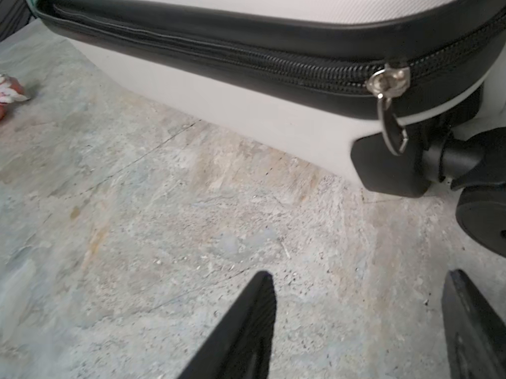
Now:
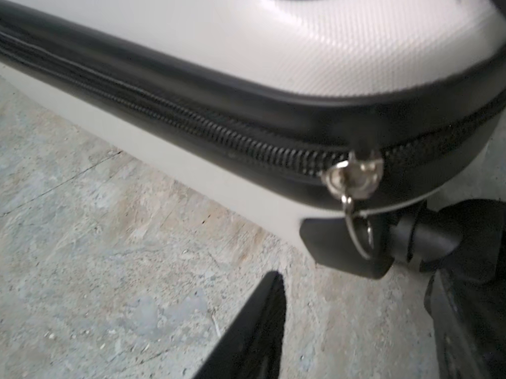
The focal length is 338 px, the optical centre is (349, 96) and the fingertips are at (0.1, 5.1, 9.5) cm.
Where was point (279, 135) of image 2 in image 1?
[336, 63]
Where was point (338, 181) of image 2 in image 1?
[378, 86]
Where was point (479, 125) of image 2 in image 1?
[485, 45]
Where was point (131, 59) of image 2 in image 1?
[220, 23]
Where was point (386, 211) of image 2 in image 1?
[416, 121]
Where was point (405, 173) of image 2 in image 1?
[429, 84]
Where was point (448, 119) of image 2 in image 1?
[459, 38]
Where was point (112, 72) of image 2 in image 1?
[204, 38]
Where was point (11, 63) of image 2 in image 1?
[119, 48]
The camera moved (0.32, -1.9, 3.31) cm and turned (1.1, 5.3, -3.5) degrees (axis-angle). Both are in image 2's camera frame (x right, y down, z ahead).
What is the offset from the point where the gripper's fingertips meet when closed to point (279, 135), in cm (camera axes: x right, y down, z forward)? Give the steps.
In image 1: (336, 63)
Lens distortion: small
Without the rotation = (336, 63) rotated by (-1.1, -5.3, 3.5) degrees = (306, 68)
Shift in y = 68 - 135 = -67 px
Pixels from centre = 68 - 96 = -28 px
Depth = (focal length · move down - pixels from centre · move ahead) / shift = (338 · (-1.9) - (-28) · 3.31) / (-67) = (-642.2 - (-92.68)) / (-67) = -549.52 / (-67) = 8.2 cm
Right of the camera = (x - centre x) · depth / focal length = (279 - 349) · 8.2 / 338 = -1.7 cm
Down from the camera = (y - centre y) · depth / focal length = (135 - 96) · 8.2 / 338 = 0.9 cm
Offset = (right, down, depth) - fingertips = (-1.7, 0.9, 8.2) - (0.1, 5.1, 9.5) = (-1.8, -4.2, -1.3) cm
Between the fingers? no
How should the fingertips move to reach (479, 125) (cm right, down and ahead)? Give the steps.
In image 1: (485, 45)
Lens distortion: small, but non-square pixels can throw off triangulation
Estimated depth ≈ 8.9 cm
Right of the camera = (x - centre x) · depth / focal length = (479 - 349) · 8.9 / 338 = 3.4 cm
Down from the camera = (y - centre y) · depth / focal length = (125 - 96) · 8.9 / 338 = 0.8 cm
Offset = (right, down, depth) - fingertips = (3.4, 0.8, 8.9) - (0.1, 5.1, 9.5) = (3.3, -4.3, -0.6) cm
Between the fingers? no
